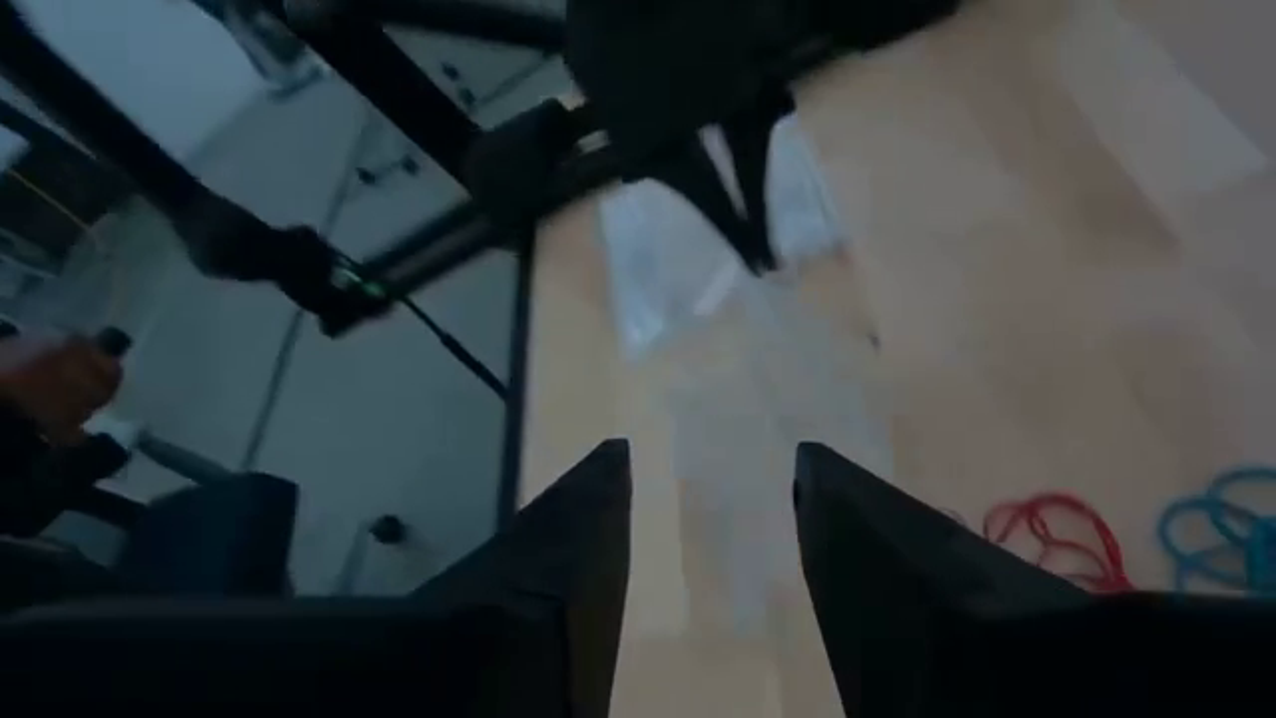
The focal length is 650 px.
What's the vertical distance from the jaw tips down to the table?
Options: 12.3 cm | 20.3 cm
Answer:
20.3 cm
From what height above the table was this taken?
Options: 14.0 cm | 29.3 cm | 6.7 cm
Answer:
29.3 cm
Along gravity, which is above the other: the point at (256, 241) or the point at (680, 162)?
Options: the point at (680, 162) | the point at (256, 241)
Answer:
the point at (680, 162)
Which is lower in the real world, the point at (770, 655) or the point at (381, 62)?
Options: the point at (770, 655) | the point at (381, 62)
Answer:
the point at (770, 655)
